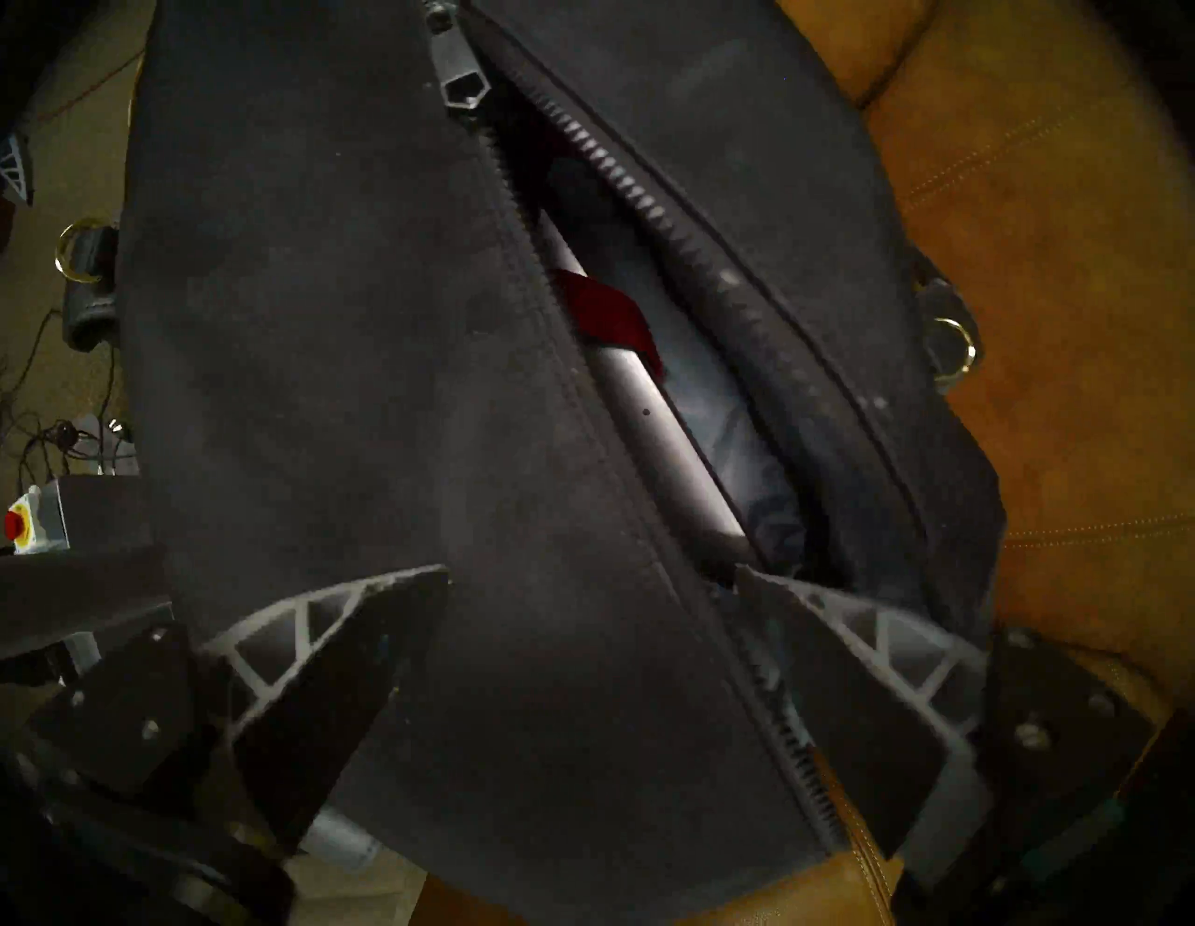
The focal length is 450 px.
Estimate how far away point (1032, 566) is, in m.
0.30
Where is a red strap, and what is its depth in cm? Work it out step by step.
Location: (608, 316)
Edge pixels: (599, 341), (626, 296)
Span in the image = sqrt((626 - 599)^2 + (341 - 296)^2) = 52 px
Real span: about 2.6 cm
Distance from the camera = focal length * real span / span in the image = 450 * 2.6 / 52 = 22.5 cm
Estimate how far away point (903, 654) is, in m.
0.07
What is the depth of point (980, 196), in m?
0.27
